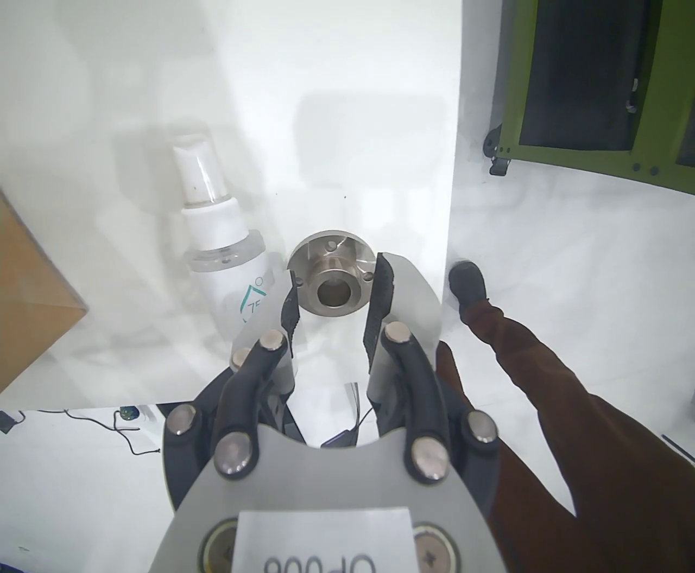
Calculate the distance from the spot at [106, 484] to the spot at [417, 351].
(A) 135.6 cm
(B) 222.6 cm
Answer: (B) 222.6 cm
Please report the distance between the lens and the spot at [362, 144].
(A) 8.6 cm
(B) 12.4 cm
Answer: (B) 12.4 cm
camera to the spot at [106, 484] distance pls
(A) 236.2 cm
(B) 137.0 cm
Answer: (B) 137.0 cm
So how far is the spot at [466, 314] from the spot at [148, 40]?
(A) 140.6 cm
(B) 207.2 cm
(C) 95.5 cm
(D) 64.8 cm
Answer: (C) 95.5 cm
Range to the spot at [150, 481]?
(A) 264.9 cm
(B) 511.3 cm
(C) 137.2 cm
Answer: (C) 137.2 cm
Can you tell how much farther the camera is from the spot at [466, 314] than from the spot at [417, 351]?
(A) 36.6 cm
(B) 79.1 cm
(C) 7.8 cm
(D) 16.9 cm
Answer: (B) 79.1 cm
